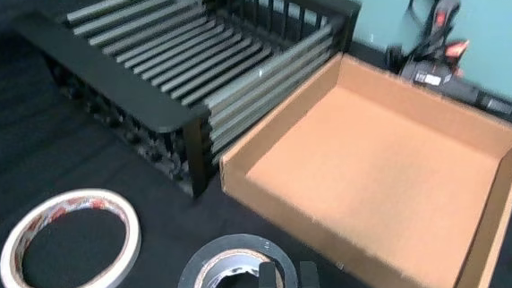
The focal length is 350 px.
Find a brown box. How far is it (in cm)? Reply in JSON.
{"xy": [395, 178], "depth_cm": 32.3}
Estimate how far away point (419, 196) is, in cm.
31.1
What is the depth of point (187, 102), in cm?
35.9
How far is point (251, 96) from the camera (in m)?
0.289
